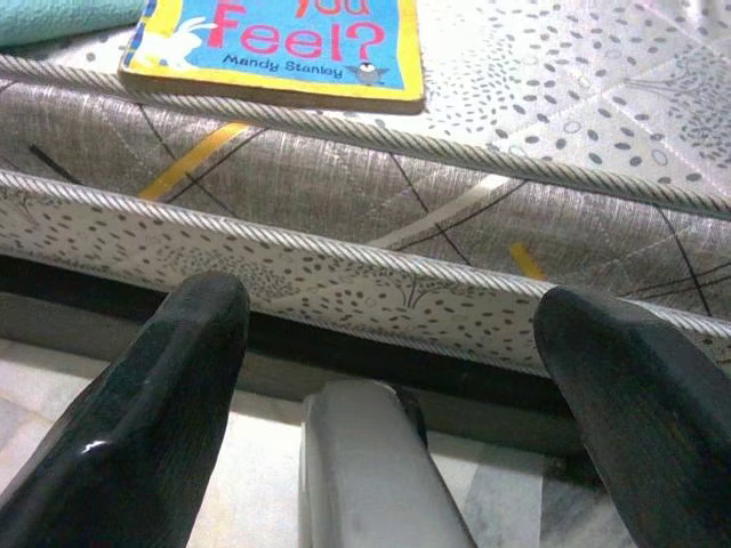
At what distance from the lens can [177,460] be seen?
0.215 ft

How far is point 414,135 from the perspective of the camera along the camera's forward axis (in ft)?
0.837

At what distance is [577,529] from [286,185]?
54.3 cm

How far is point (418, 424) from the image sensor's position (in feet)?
0.950

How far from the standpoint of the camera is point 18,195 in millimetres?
336

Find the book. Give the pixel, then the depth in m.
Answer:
[274, 45], 0.284 m

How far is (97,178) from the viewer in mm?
304

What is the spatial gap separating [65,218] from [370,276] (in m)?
0.233

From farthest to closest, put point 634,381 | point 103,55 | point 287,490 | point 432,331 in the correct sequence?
point 287,490
point 432,331
point 103,55
point 634,381

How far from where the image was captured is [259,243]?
312 millimetres

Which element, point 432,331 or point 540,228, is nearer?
point 540,228

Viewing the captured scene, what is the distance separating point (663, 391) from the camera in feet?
0.210

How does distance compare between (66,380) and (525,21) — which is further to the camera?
(66,380)

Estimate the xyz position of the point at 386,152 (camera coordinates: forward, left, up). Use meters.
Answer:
(0.261, -0.012, 0.068)

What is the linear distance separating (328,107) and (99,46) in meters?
0.155

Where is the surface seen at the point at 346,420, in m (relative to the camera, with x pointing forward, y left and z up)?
(0.273, 0.011, -0.087)

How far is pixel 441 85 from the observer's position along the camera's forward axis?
29.0cm

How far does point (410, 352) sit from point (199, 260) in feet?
0.650
